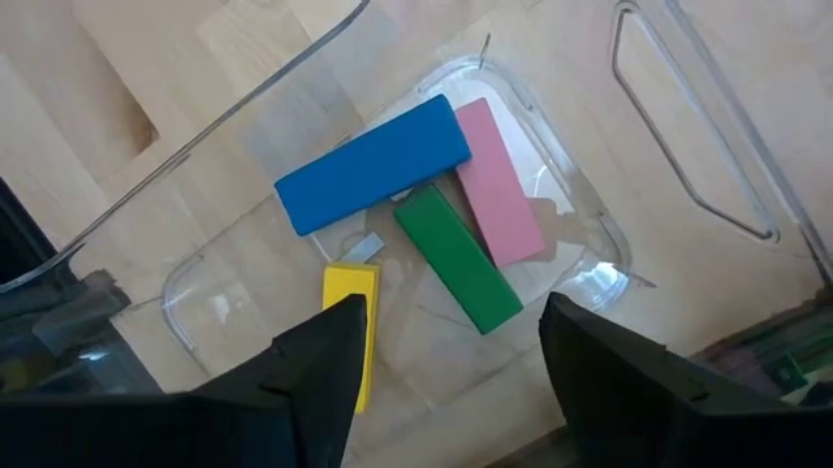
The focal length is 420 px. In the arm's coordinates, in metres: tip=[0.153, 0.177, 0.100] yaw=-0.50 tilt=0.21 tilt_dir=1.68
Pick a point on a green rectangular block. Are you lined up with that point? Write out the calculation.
Green rectangular block: at (430, 220)
Spot straight below the gripper: (465, 240)
Error right in the picture ≈ -0.017 m
Error up in the picture ≈ 0.010 m
Picture right, in the arm's axes = (cos(yaw), sin(yaw)) = (cos(-0.50), sin(-0.50)) = (0.878, -0.479)
Picture up, in the arm's axes = (-sin(yaw), cos(yaw)) = (0.479, 0.878)
Move = error right · picture right + error up · picture up = -0.017 · (0.878, -0.479) + 0.010 · (0.479, 0.878) = (-0.010, 0.017) m
New position = tip + move = (0.153, 0.177) + (-0.010, 0.017) = (0.143, 0.194) m
Length of the move = √((-0.010)² + 0.017²) = 0.01972 m
Lined up (within 0.02 m)? 0.01972 < 0.02, so yes
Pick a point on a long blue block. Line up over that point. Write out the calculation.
Long blue block: at (411, 148)
Spot straight below the gripper: (465, 240)
Error right in the picture ≈ -0.024 m
Error up in the picture ≈ 0.043 m
Picture right, in the arm's axes = (cos(yaw), sin(yaw)) = (cos(-0.50), sin(-0.50)) = (0.878, -0.479)
Picture up, in the arm's axes = (-sin(yaw), cos(yaw)) = (0.479, 0.878)
Move = error right · picture right + error up · picture up = -0.024 · (0.878, -0.479) + 0.043 · (0.479, 0.878) = (0.000, 0.049) m
New position = tip + move = (0.153, 0.177) + (0.000, 0.049) = (0.153, 0.226) m
Length of the move = √(0.000² + 0.049²) = 0.049 m
Already lined up (within 0.02 m)? 0.049 ≥ 0.02, so no
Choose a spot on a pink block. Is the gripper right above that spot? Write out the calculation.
Pink block: at (508, 222)
Spot straight below the gripper: (465, 240)
Error right in the picture ≈ 0.019 m
Error up in the picture ≈ 0.008 m
Picture right, in the arm's axes = (cos(yaw), sin(yaw)) = (cos(-0.50), sin(-0.50)) = (0.878, -0.479)
Picture up, in the arm's axes = (-sin(yaw), cos(yaw)) = (0.479, 0.878)
Move = error right · picture right + error up · picture up = 0.019 · (0.878, -0.479) + 0.008 · (0.479, 0.878) = (0.021, -0.002) m
New position = tip + move = (0.153, 0.177) + (0.021, -0.002) = (0.174, 0.175) m
Length of the move = √(0.021² + (-0.002)²) = 0.021 m
Lined up (within 0.02 m)? 0.021 ≥ 0.02, so no
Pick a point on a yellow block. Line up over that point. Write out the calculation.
Yellow block: at (352, 278)
Spot straight below the gripper: (465, 240)
Error right in the picture ≈ -0.054 m
Error up in the picture ≈ -0.019 m
Picture right, in the arm's axes = (cos(yaw), sin(yaw)) = (cos(-0.50), sin(-0.50)) = (0.878, -0.479)
Picture up, in the arm's axes = (-sin(yaw), cos(yaw)) = (0.479, 0.878)
Move = error right · picture right + error up · picture up = -0.054 · (0.878, -0.479) + (-0.019) · (0.479, 0.878) = (-0.057, 0.009) m
New position = tip + move = (0.153, 0.177) + (-0.057, 0.009) = (0.096, 0.186) m
Length of the move = √((-0.057)² + 0.009²) = 0.058 m
Already lined up (within 0.02 m)? 0.058 ≥ 0.02, so no
